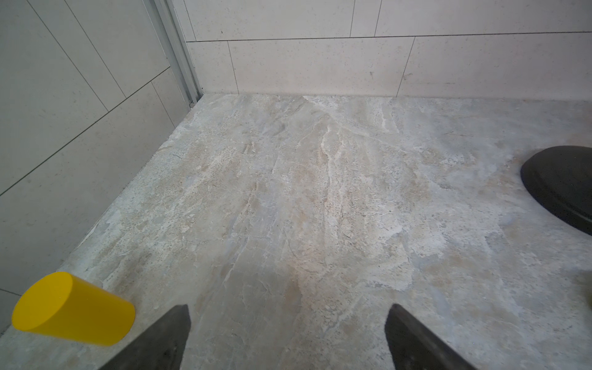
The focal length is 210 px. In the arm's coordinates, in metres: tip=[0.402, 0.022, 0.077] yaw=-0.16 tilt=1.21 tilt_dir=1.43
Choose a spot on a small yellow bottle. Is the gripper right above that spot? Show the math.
Small yellow bottle: at (73, 309)
Going straight down, the gripper lands at: (293, 340)
Error right in the picture ≈ -0.124 m
Error up in the picture ≈ 0.008 m
Picture right, in the arm's axes = (cos(yaw), sin(yaw)) = (cos(-0.16), sin(-0.16)) = (0.987, -0.159)
Picture up, in the arm's axes = (-sin(yaw), cos(yaw)) = (0.159, 0.987)
Move = error right × picture right + error up × picture up = -0.124 × (0.987, -0.159) + 0.008 × (0.159, 0.987) = (-0.121, 0.028) m
Target = tip + move = (0.402, 0.022) + (-0.121, 0.028) = (0.281, 0.050) m
Distance to move = √((-0.121)² + 0.028²) = 0.124 m
Lined up (within 0.02 m)? 0.124 ≥ 0.02, so no
